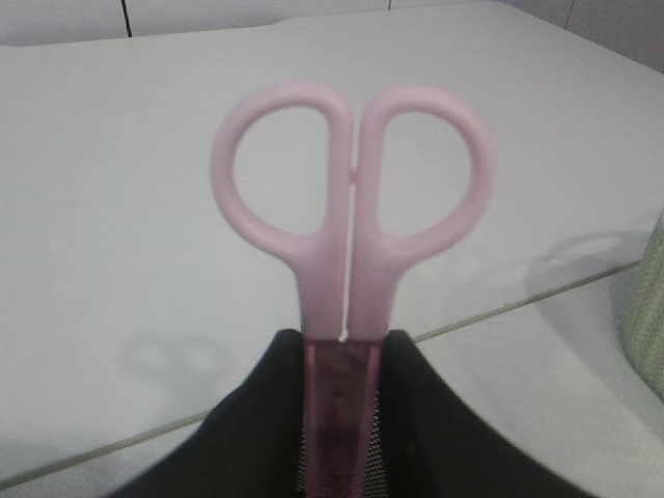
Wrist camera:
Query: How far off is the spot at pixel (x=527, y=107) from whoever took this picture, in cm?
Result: 56.0 centimetres
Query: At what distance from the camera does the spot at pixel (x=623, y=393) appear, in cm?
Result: 28.7 centimetres
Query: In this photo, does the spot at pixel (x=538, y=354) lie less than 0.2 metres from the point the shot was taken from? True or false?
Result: False
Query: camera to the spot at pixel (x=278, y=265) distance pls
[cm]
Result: 35.0 centimetres
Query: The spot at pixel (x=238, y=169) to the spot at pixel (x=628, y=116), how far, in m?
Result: 0.422 metres
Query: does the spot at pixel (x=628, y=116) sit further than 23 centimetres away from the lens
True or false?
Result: True
